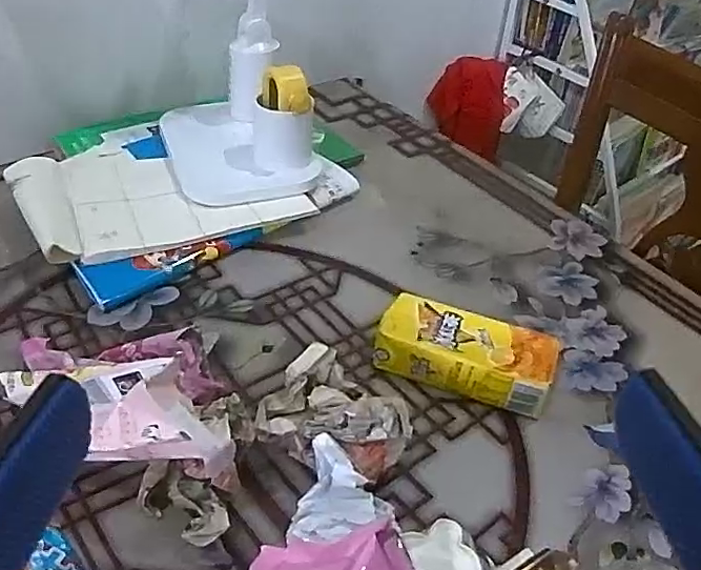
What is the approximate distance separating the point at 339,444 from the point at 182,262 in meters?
0.24

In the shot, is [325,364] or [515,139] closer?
[325,364]

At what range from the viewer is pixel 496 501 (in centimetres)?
40.8

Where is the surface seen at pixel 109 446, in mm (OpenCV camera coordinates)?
(-127, 89, 323)

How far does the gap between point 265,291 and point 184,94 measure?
1.187 ft

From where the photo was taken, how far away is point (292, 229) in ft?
2.03

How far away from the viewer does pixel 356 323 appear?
1.736ft

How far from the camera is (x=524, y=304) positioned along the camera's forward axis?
1.853 feet

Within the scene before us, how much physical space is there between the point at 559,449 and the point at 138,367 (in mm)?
296

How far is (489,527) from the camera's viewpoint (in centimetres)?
39.3

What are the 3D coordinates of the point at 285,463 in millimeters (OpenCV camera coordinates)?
(-43, 119, 420)

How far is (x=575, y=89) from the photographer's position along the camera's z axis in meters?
1.05

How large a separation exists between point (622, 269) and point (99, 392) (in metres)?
0.50

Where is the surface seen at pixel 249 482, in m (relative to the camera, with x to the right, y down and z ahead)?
(-0.065, 0.129, 0.405)

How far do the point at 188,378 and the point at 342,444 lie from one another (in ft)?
0.36

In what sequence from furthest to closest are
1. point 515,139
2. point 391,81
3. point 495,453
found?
point 515,139, point 391,81, point 495,453

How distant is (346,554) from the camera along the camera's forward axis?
26.2 centimetres

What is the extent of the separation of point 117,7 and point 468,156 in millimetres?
451

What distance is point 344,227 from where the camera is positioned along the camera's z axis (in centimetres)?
62.7

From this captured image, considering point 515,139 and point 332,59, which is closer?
point 332,59

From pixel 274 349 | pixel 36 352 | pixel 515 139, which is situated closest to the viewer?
pixel 36 352

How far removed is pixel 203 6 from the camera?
2.352 ft

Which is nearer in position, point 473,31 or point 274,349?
point 274,349
